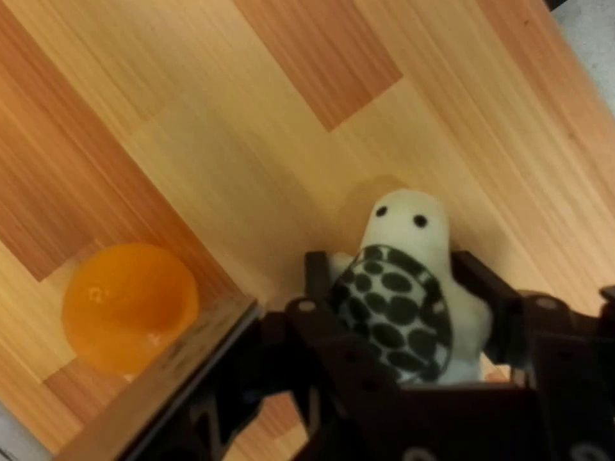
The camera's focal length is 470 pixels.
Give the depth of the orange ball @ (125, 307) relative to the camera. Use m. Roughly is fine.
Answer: From where the picture was taken, the orange ball @ (125, 307) is about 0.15 m away.
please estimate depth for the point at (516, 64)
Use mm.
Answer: The distance from the camera to the point at (516, 64) is 164 mm.
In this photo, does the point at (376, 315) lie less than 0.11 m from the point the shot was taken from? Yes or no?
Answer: no
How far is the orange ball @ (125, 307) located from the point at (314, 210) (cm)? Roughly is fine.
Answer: The 3D distance between the orange ball @ (125, 307) and the point at (314, 210) comes to 8 cm.
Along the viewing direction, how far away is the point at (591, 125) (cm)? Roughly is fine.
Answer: The z-distance from the camera to the point at (591, 125) is 17 cm.
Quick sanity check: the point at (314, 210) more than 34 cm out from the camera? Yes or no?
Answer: no
